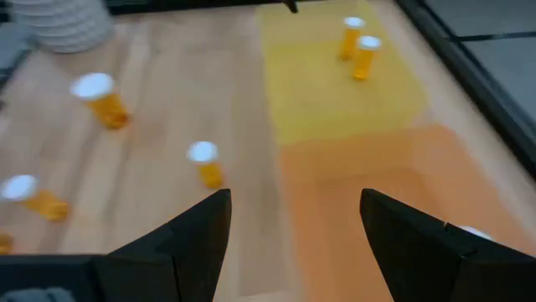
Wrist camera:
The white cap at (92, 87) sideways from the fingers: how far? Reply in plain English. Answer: 23.0 centimetres left or so.
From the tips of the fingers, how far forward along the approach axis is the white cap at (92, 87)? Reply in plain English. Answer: 24.5 centimetres or so.
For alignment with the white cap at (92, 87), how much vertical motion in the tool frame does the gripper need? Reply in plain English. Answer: Looks like 1.4 centimetres up.
